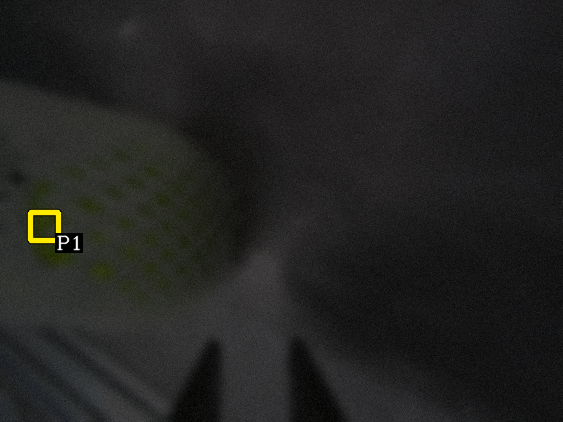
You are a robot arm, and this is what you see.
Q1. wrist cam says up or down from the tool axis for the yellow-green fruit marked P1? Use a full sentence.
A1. To point right at the yellow-green fruit marked P1, the image-frame shift for the gripper is up.

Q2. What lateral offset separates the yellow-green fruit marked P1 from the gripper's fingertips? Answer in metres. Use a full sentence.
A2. Compared with the fingertips, the yellow-green fruit marked P1 sits off to the side by 0.06 metres to the left.

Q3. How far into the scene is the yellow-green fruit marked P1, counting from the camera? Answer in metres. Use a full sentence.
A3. From the viewpoint of this photo, the yellow-green fruit marked P1 is 0.08 metres away.

